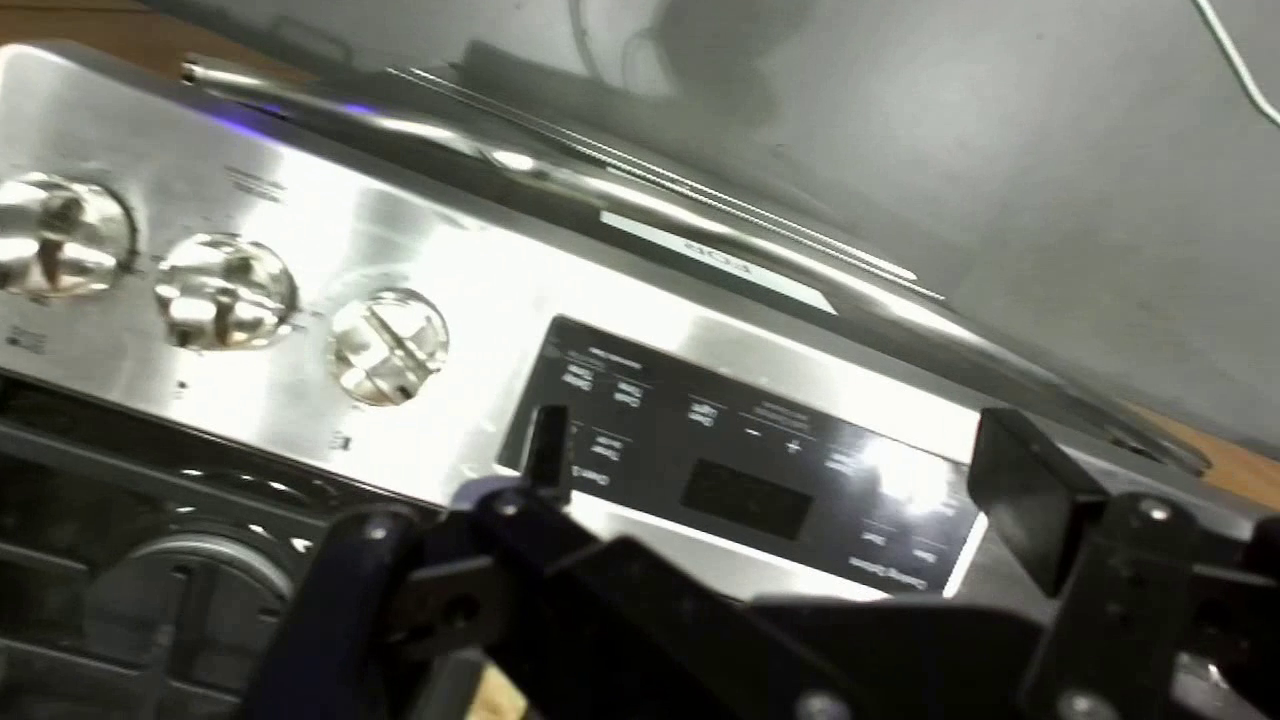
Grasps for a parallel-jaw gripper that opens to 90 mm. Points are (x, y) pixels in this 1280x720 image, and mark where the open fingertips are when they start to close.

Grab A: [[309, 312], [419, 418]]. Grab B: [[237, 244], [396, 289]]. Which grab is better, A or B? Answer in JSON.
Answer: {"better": "A", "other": "slips"}

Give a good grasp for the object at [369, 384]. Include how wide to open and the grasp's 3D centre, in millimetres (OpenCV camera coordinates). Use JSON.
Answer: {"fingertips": [[328, 289], [445, 397]], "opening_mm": 69, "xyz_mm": [-112, -7, 326]}

